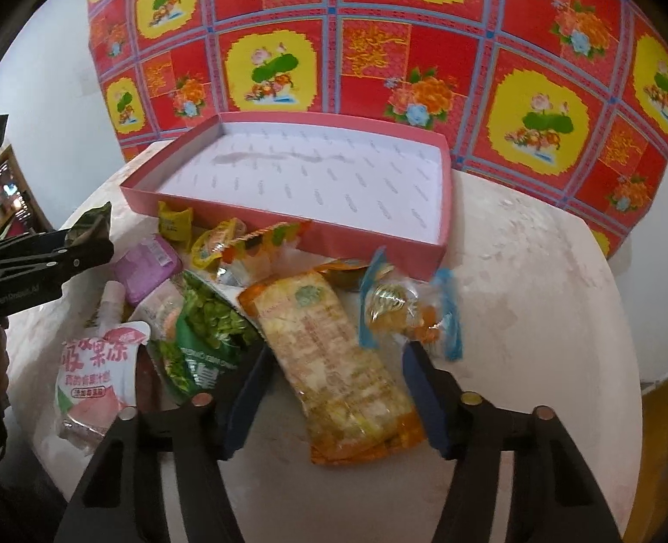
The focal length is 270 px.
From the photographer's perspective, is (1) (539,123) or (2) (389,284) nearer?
(2) (389,284)

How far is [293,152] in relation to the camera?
0.851ft

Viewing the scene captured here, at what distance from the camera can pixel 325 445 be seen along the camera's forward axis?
89mm

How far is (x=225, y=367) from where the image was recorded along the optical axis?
9.8 cm

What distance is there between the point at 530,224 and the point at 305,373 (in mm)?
232

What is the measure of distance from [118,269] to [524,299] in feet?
0.924

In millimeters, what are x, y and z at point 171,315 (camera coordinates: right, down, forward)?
(-83, 22, 117)

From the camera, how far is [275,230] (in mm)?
127

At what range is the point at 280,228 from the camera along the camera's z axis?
12.9cm

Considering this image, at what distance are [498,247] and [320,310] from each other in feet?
0.492

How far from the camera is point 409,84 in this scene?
21.0 centimetres

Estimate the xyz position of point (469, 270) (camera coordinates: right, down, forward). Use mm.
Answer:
(92, -1, 165)

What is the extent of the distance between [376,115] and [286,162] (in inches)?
4.27

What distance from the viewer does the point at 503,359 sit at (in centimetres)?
12.4

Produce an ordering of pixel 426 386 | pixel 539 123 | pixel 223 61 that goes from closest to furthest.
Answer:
pixel 426 386, pixel 539 123, pixel 223 61

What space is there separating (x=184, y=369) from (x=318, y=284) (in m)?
0.076

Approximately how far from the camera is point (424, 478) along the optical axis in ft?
0.296

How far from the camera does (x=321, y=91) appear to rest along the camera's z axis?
24.1 cm

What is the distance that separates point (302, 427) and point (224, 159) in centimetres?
26.7

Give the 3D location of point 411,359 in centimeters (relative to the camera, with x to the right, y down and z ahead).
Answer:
(3.1, 3.5, 9.9)

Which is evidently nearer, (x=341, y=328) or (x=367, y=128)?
(x=341, y=328)

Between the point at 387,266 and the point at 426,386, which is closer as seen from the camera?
the point at 426,386

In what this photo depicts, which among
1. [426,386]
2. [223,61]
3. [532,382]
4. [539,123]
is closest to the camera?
[426,386]
